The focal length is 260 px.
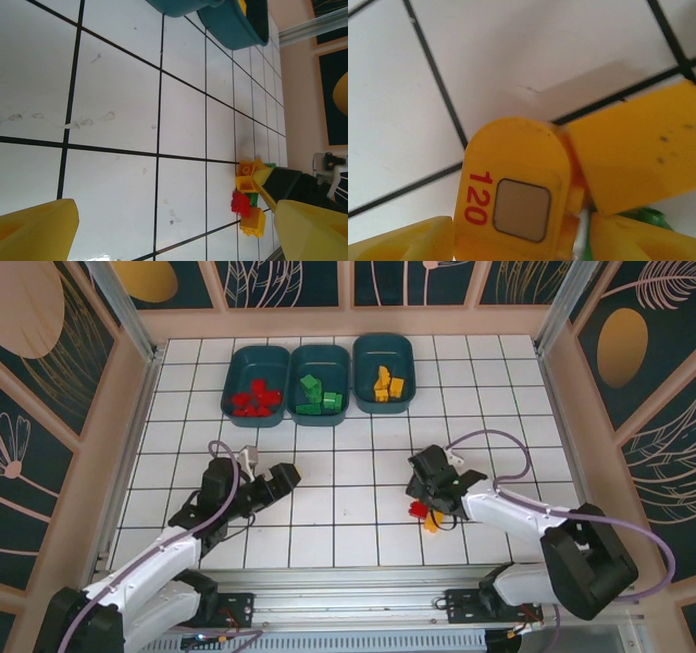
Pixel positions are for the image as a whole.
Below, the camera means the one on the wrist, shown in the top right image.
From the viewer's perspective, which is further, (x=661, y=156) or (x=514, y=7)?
(x=514, y=7)

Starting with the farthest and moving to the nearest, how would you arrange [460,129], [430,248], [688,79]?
[460,129] > [688,79] > [430,248]

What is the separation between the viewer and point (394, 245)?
0.069m

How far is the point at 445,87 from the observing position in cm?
12.8

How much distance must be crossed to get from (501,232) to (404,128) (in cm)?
7.9

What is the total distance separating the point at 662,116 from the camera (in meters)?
0.078

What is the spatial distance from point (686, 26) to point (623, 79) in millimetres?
31

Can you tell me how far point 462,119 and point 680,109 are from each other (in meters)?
0.090

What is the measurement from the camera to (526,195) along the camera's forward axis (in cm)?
8.6

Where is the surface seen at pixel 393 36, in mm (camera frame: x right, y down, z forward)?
(-67, -49, 134)

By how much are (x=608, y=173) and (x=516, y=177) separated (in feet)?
0.096

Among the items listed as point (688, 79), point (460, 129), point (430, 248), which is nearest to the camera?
point (430, 248)

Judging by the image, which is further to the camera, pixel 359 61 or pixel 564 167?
pixel 359 61

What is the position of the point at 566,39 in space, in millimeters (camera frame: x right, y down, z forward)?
(19, -40, 115)

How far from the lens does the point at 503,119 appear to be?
88 millimetres

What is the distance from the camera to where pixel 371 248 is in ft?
0.222

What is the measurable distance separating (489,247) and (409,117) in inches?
3.12

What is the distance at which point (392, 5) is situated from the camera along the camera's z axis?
0.134 metres

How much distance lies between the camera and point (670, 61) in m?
0.106

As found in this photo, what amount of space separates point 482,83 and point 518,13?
36 mm

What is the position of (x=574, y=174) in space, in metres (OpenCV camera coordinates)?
(0.018, 0.015, 0.088)

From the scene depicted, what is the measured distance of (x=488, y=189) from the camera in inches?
3.52
